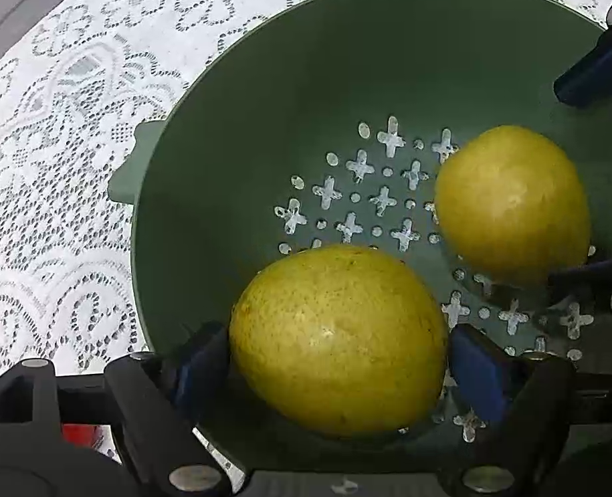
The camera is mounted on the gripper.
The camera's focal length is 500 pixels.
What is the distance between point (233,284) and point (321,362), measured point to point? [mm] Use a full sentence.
The distance separating point (233,284) and point (321,362) is roughly 83 millimeters.
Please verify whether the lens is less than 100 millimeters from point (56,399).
Yep
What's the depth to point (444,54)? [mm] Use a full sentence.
The camera depth at point (444,54) is 203 millimeters.
